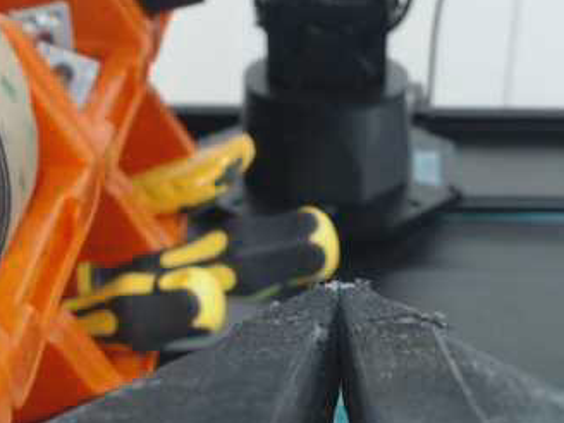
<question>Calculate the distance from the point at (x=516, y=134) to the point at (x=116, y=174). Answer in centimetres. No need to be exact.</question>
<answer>53 cm</answer>
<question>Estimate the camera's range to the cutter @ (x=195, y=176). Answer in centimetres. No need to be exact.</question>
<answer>47 cm</answer>
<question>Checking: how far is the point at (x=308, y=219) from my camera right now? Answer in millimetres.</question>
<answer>396 mm</answer>
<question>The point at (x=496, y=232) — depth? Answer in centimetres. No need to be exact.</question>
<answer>75 cm</answer>
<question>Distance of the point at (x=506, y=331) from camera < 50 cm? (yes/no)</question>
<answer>no</answer>
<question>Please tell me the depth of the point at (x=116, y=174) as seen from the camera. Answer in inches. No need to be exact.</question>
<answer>17 in</answer>
